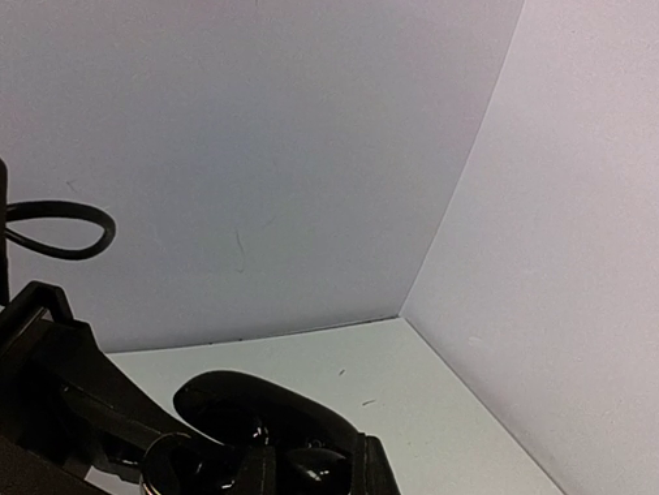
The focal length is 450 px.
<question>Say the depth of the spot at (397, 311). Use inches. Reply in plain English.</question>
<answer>Maybe 32.6 inches.</answer>
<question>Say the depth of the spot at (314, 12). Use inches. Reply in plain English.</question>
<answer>Maybe 17.1 inches.</answer>
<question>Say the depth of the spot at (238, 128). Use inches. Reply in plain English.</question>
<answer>Maybe 18.4 inches.</answer>
